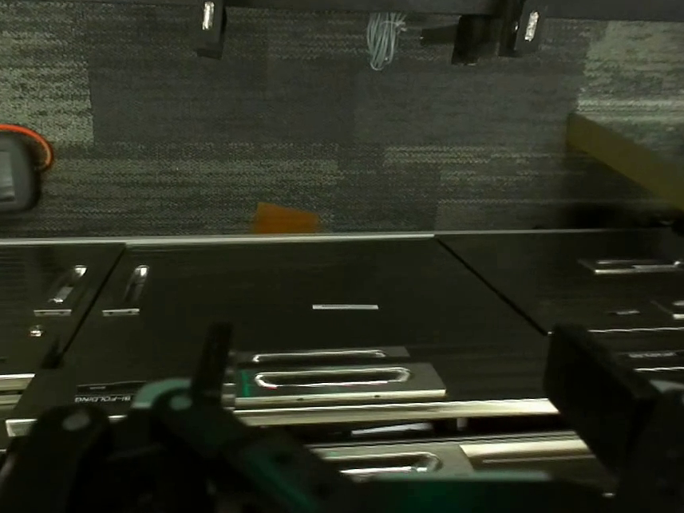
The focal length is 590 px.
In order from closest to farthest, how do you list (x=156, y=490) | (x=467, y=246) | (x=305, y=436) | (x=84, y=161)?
(x=156, y=490) < (x=305, y=436) < (x=467, y=246) < (x=84, y=161)

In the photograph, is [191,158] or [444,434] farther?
[191,158]

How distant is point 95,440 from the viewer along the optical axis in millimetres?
98

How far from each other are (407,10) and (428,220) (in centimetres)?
85.7

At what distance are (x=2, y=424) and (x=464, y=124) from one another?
1.03 metres

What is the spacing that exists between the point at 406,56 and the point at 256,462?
3.907 ft

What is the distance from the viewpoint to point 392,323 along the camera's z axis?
0.75m

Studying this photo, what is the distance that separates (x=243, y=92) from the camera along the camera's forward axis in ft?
3.79

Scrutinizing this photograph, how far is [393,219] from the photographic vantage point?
1292 mm

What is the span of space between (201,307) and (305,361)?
7.65 inches

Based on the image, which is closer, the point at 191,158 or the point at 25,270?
the point at 25,270

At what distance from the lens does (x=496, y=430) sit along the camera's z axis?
569 millimetres

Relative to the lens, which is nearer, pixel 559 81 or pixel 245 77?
pixel 245 77

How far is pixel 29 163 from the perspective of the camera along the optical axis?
1100 millimetres

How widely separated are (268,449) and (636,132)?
141.9 centimetres

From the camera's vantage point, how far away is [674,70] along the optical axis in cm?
130.0

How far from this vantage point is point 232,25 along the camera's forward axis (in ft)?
3.66

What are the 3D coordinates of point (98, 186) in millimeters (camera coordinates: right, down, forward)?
(-502, -145, 1166)

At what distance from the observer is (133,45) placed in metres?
1.10

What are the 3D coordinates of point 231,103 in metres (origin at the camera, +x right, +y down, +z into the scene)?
(-0.221, -0.307, 1.159)

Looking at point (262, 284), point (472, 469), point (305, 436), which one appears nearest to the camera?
point (472, 469)

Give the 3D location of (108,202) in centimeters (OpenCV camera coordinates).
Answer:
(-48.5, -11.3, 117.8)

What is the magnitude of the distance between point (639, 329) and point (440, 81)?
0.65 metres
